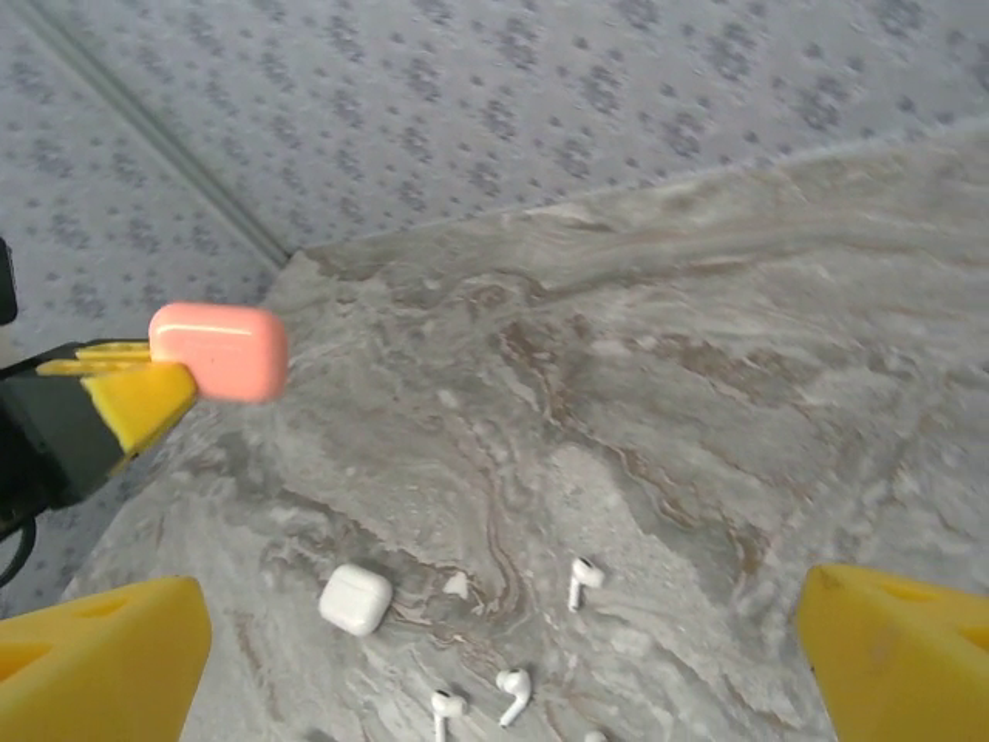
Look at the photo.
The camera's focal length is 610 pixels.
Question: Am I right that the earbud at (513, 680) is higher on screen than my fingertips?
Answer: No.

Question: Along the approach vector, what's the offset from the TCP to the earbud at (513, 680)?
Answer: 17.1cm along the approach axis.

